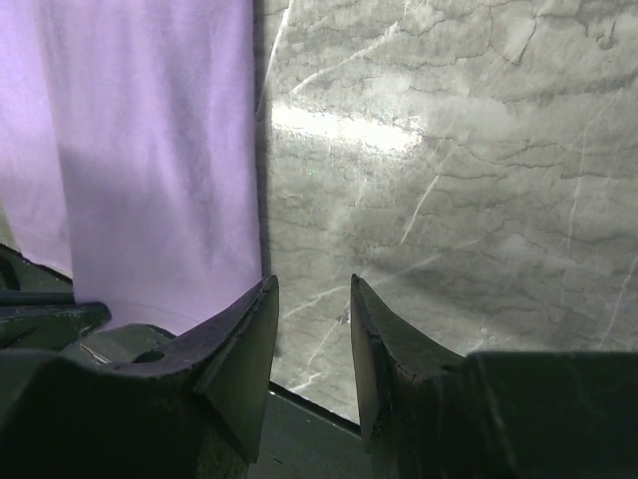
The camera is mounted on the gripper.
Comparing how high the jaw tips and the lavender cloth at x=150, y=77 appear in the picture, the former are lower.
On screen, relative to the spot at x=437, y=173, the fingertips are lower.
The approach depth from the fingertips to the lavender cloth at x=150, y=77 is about 8.5 centimeters.
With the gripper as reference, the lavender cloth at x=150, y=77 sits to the left.
